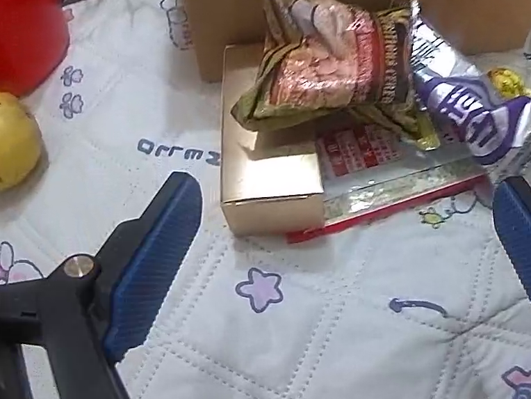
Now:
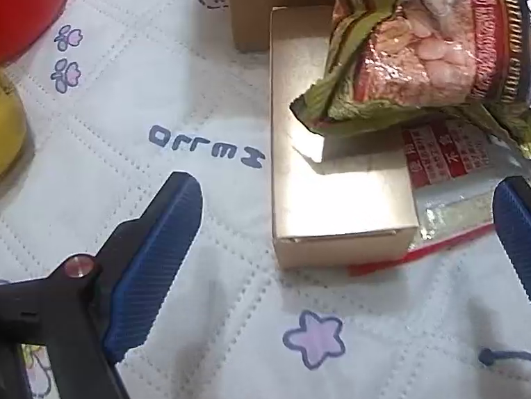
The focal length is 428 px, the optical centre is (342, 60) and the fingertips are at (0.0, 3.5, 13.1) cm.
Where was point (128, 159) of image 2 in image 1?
[122, 165]
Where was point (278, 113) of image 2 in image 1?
[227, 121]
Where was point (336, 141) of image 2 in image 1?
[264, 135]
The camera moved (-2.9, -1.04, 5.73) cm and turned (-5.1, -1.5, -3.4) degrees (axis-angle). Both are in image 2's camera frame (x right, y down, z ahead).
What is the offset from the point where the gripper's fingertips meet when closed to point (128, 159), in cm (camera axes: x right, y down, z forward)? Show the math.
Match in image 1: (122, 165)
Lens distortion: large, but it mostly cancels out here
Corrected for the turn = (122, 165) rotated by (5.1, 1.5, 3.4) degrees = (135, 112)
Disparity in y = 112 - 159 = -47 px
Pixels from centre = 112 - 60 = 52 px
Depth = (focal length * move down - pixels from centre * move ahead) / disparity = (428 * (-1.04) - 52 * 5.73) / (-47) = (-445.12 - 297.96) / (-47) = -743.08 / (-47) = 15.8 cm
Right of the camera: about -8.9 cm
Down from the camera: about 4.1 cm
Offset = (right, down, depth) - fingertips = (-8.9, 4.1, 15.8) - (0.0, 3.5, 13.1) = (-8.9, 0.6, 2.7) cm
Would the fingertips close on that exact spot? no
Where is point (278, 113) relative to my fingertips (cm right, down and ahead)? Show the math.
Match in image 1: (227, 121)
Lens distortion: too large to triangulate
Depth by eye: about 13.9 cm
Right of the camera = (x - centre x) * depth / focal length = (278 - 342) * 13.9 / 428 = -2.1 cm
Down from the camera = (y - centre y) * depth / focal length = (113 - 60) * 13.9 / 428 = 1.7 cm
Offset = (right, down, depth) - fingertips = (-2.1, 1.7, 13.9) - (0.0, 3.5, 13.1) = (-2.1, -1.8, 0.8) cm
Would the fingertips close on that exact spot? maybe
